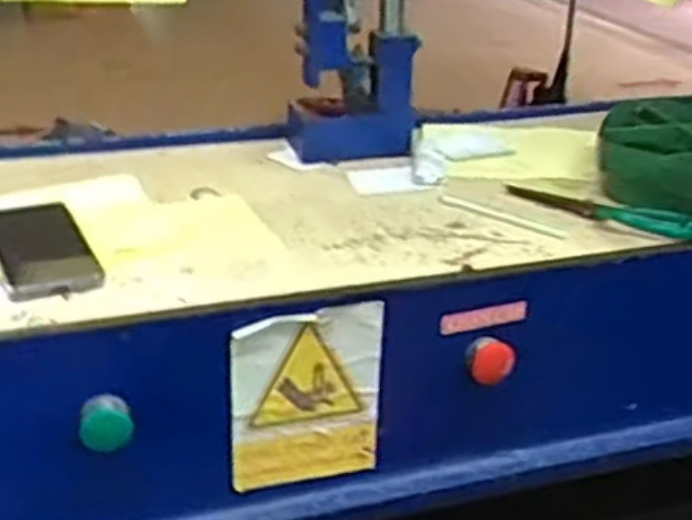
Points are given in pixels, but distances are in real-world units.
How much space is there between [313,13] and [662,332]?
1.673 ft

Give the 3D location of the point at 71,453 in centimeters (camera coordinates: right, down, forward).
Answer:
(-21.3, 15.0, 76.3)

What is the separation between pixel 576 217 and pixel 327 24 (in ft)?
1.161

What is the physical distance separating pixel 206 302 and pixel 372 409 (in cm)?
18.0

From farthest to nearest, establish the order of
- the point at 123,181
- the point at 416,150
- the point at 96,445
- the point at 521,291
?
the point at 416,150 → the point at 123,181 → the point at 521,291 → the point at 96,445

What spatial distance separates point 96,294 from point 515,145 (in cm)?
59.5

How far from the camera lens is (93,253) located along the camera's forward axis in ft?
2.853

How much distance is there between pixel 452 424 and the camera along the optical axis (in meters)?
0.902

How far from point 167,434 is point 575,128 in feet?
2.414

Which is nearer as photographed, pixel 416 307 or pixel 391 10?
pixel 416 307

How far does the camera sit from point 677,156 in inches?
41.34

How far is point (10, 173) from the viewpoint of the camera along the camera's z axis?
3.396 feet

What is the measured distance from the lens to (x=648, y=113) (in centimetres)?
115.3

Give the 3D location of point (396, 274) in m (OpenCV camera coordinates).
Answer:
(0.045, 0.013, 0.864)

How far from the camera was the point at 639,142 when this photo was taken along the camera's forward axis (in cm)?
107.5

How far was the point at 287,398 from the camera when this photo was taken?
0.824m

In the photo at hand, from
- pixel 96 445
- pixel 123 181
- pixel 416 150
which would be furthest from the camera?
pixel 416 150

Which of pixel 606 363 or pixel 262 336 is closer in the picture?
pixel 262 336

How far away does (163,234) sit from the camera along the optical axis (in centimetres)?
91.5

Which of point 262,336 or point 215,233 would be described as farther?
point 215,233

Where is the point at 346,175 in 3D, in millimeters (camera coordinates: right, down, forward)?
(0, -95, 1100)

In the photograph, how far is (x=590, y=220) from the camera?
0.996 metres

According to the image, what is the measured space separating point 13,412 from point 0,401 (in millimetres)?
13
